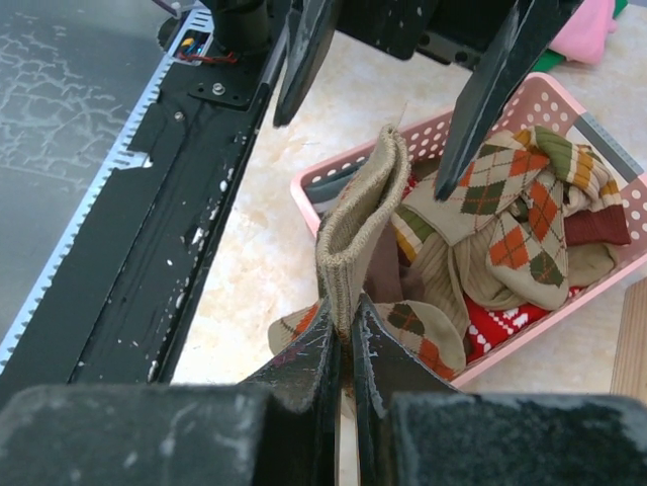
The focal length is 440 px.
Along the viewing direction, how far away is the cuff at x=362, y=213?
118mm
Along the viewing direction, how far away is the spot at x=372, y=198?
120mm
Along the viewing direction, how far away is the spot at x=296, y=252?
429mm
